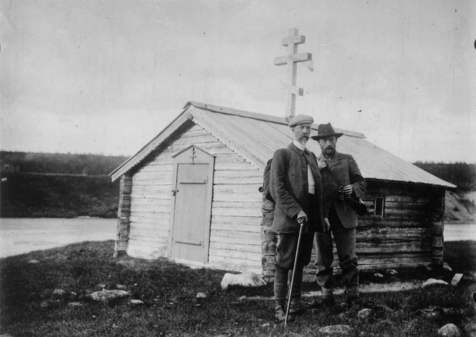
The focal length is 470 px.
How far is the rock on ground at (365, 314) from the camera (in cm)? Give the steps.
Edge pixels: (356, 316), (373, 311)
True size ≈ 19.9 cm
Size in pixels = √((373 - 356)² + (316 - 311)²) = 18 px
Depth = focal length · true size / size in pixels = 470 · 19.9 / 18 = 519.6 cm
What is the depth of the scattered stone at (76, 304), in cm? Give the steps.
Edge pixels: (67, 304), (82, 303)
True size ≈ 19.4 cm
Size in pixels = √((82 - 67)² + (304 - 303)²) = 15 px
Depth = focal length · true size / size in pixels = 470 · 19.4 / 15 = 607.9 cm
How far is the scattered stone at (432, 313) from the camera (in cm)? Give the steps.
Edge pixels: (422, 314), (440, 312)
True size ≈ 22.1 cm
Size in pixels = √((440 - 422)² + (314 - 312)²) = 18 px
Depth = focal length · true size / size in pixels = 470 · 22.1 / 18 = 577.1 cm
